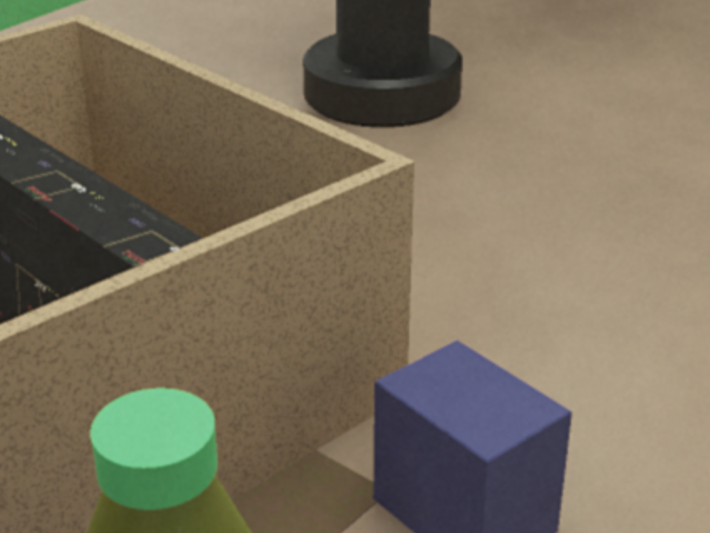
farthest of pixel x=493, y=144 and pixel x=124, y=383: Pixel x=493, y=144.
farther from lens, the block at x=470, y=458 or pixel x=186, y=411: The block at x=470, y=458.
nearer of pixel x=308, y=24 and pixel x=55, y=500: Pixel x=55, y=500.
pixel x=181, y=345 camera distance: 417 millimeters.
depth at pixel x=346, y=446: 502 millimeters.
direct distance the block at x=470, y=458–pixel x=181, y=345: 111 millimeters.
